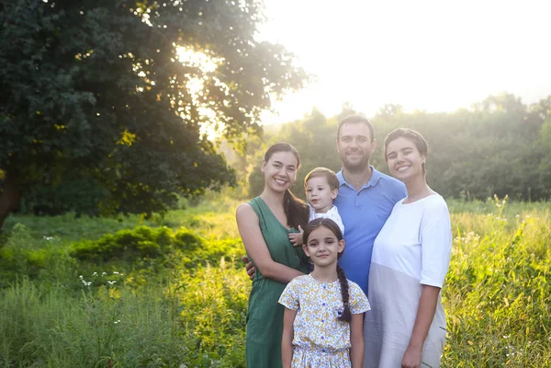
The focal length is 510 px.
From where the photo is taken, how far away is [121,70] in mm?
10031

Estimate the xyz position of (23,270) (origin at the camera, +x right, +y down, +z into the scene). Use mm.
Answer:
(-4596, 1582, 9297)

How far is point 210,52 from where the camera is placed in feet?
36.9

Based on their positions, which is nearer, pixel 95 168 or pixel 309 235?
pixel 309 235

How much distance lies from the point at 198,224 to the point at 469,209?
11.0 m

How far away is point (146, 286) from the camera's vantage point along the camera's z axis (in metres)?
8.24

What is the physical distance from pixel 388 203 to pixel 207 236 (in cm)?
1311

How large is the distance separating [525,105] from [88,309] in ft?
162

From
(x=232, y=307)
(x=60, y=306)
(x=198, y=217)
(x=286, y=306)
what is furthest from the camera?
(x=198, y=217)

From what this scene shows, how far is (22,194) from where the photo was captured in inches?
456

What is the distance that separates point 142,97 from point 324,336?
8928 mm

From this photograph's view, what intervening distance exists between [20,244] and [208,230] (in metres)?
8.55

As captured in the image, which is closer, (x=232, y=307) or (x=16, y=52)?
(x=232, y=307)

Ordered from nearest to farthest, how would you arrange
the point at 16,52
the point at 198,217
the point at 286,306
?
the point at 286,306 → the point at 16,52 → the point at 198,217

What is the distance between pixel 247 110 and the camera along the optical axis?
11.9m

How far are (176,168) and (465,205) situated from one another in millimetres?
11977

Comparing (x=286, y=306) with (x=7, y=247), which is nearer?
(x=286, y=306)

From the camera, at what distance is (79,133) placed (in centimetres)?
914

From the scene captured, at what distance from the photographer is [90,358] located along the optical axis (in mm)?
4430

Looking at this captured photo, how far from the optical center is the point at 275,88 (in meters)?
11.7

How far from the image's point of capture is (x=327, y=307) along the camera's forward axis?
2.88m

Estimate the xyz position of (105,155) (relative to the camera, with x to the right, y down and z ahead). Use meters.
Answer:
(-3.34, -0.55, 10.00)

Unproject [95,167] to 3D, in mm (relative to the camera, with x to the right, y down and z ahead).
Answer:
(-3796, -338, 10727)
